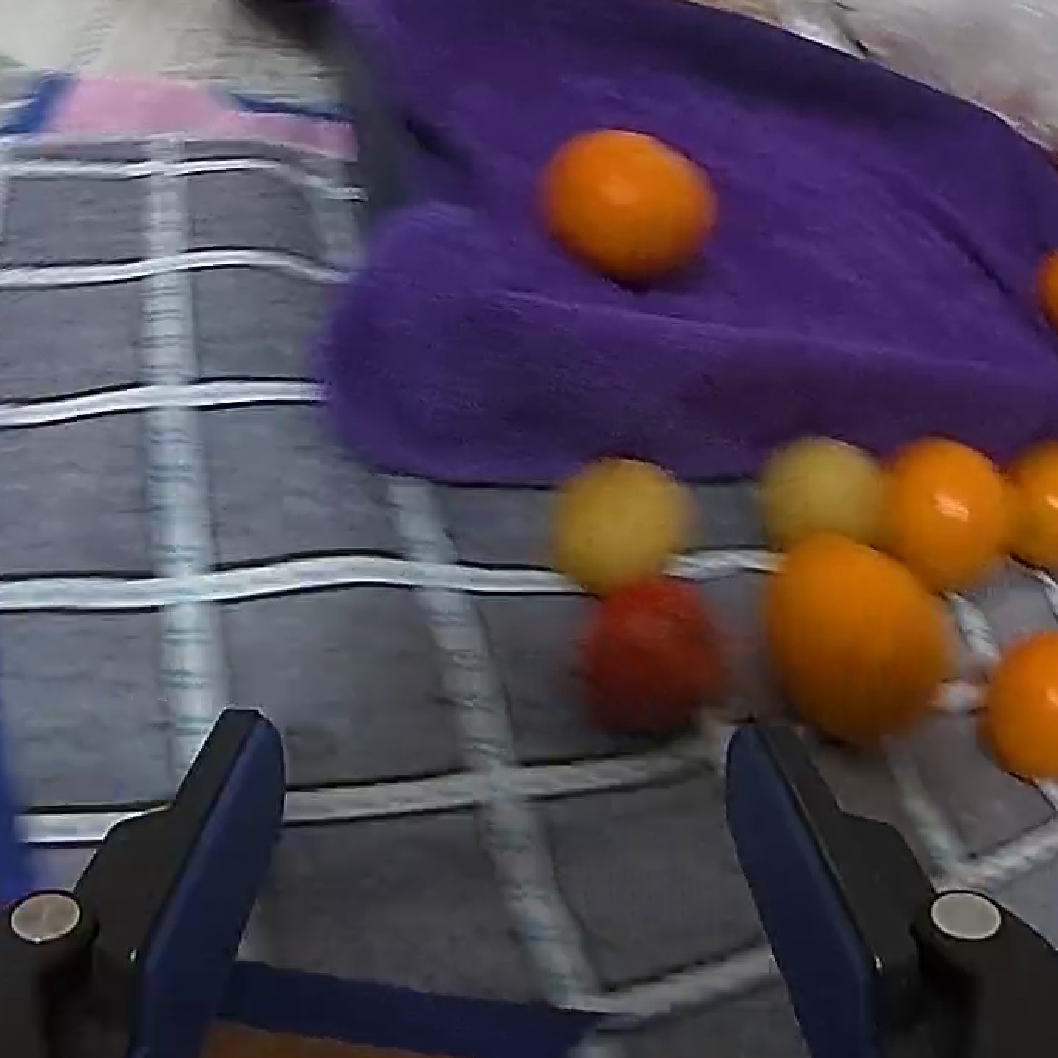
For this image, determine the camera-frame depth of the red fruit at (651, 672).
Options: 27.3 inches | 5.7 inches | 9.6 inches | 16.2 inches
5.7 inches
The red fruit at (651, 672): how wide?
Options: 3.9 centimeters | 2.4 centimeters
2.4 centimeters
